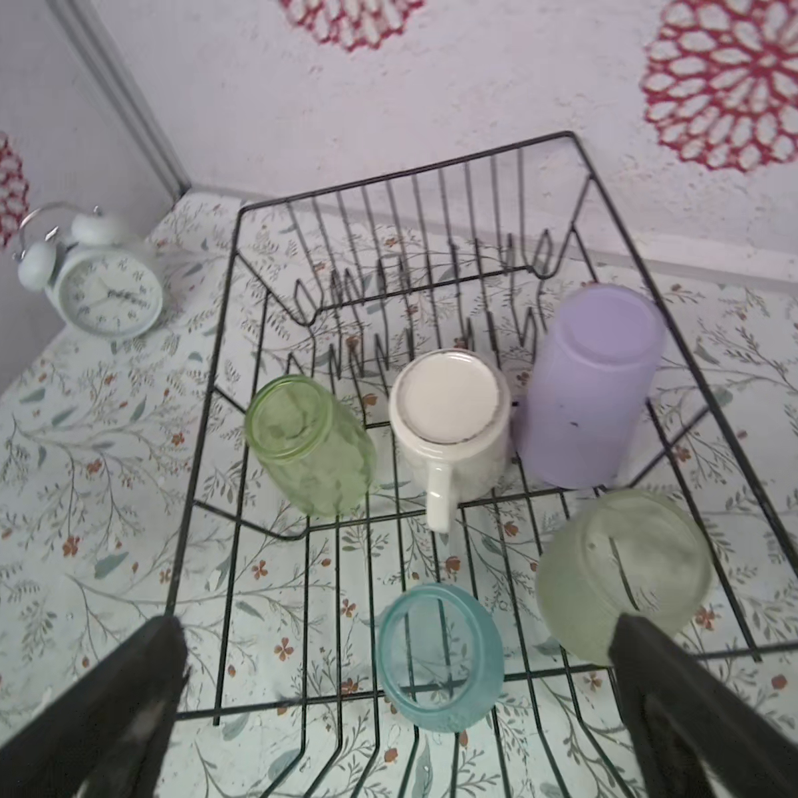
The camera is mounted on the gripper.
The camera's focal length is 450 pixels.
[request] In a horizontally mirrored copy of this shot, the lilac tumbler sits on which side of the white mug, left or right? Format: JSON
[reply] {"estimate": "left"}
[request] If the gripper swept sideways toward the lilac tumbler, which of its sides, right or left, would the gripper reach first, as seen from the camera? Format: JSON
[reply] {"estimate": "left"}
